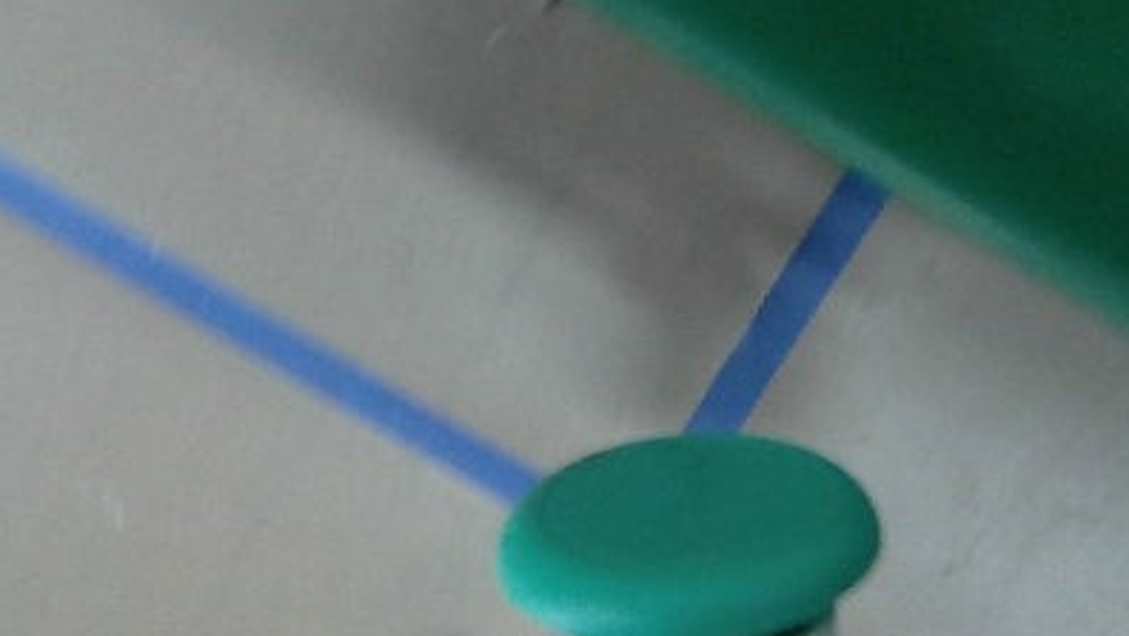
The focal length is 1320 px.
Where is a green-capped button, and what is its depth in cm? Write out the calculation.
Location: (674, 551)
Edges: (503, 551), (876, 551)
Size in pixels = 876 − 503 = 373 px
Actual size ≈ 4.1 cm
Depth = focal length × actual size / size in pixels = 1320 × 4.1 / 373 = 14.5 cm
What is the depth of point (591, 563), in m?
0.141
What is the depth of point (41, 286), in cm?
27.6
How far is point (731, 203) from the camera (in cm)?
25.9
